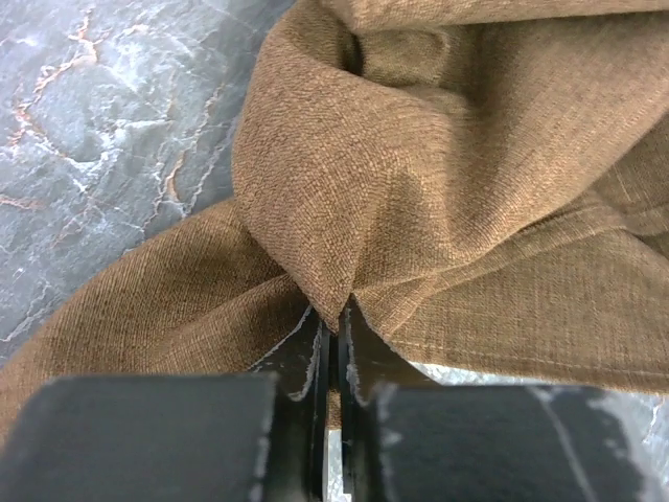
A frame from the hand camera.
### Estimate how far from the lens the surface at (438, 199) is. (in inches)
4.4 inches.

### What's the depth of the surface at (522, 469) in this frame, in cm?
2.9 centimeters.

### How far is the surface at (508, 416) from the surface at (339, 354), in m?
0.061 meters.

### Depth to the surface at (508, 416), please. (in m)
0.032 meters.

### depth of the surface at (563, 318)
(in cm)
15.0 centimeters.

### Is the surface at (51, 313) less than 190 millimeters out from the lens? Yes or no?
Yes.

